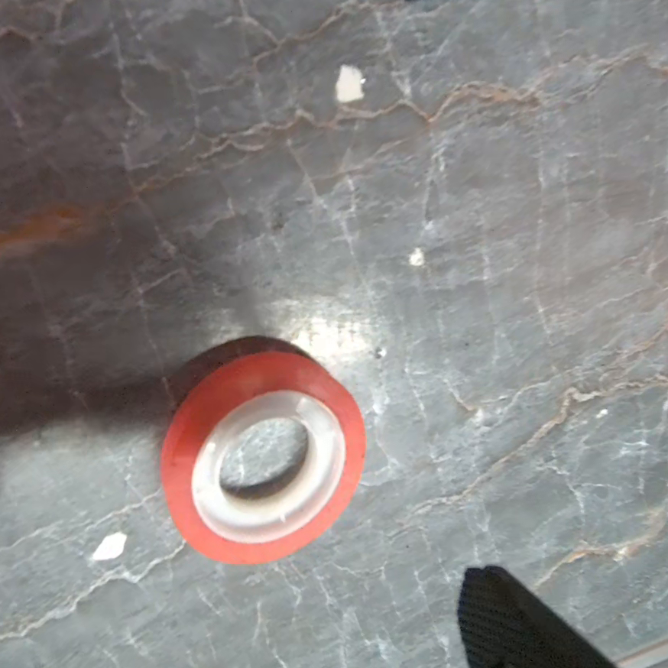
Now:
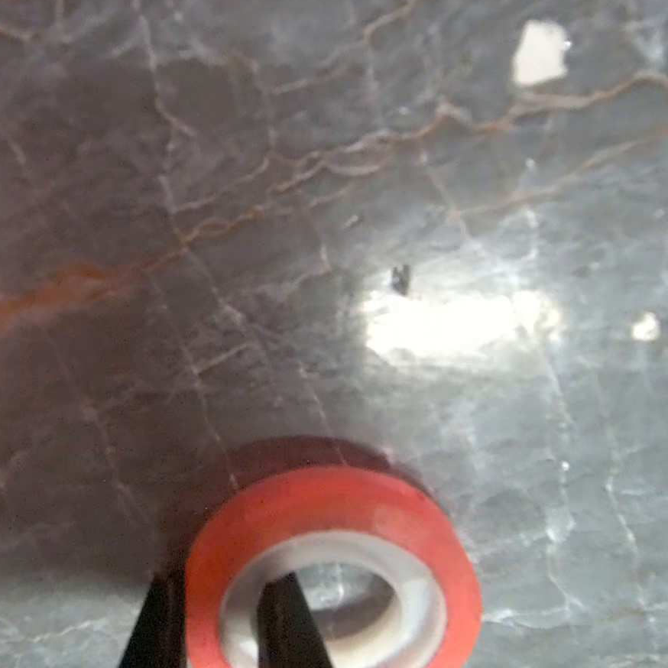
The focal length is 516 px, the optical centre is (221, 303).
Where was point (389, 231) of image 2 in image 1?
[270, 190]
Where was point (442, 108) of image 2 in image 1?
[298, 112]
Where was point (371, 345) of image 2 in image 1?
[260, 270]
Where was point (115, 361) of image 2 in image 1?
[79, 285]
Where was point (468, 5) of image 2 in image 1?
[310, 52]
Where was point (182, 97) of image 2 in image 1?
[139, 90]
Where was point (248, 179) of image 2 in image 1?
[181, 149]
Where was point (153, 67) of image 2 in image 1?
[120, 68]
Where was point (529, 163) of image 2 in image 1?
[347, 150]
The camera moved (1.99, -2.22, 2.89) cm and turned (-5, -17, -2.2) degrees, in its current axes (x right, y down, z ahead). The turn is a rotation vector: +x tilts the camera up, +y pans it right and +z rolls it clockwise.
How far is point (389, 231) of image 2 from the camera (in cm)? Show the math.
In image 1: (270, 190)
Lens distortion: small, but non-square pixels can throw off triangulation
Depth ≈ 7.3 cm
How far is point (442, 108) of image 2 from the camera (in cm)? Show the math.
In image 1: (298, 112)
Lens distortion: small, but non-square pixels can throw off triangulation
Depth ≈ 6.7 cm
